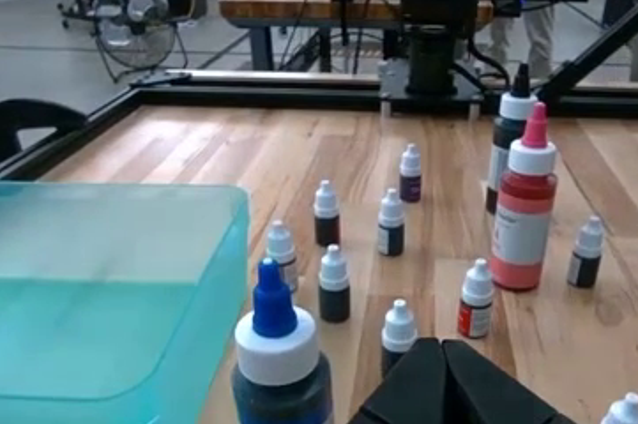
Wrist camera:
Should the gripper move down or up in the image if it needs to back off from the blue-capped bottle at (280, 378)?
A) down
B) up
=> B
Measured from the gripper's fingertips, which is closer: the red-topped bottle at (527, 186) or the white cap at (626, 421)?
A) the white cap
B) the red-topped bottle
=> A
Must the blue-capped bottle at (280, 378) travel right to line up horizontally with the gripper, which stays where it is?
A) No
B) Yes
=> B
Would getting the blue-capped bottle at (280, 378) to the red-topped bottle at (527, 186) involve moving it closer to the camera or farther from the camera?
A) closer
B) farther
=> B
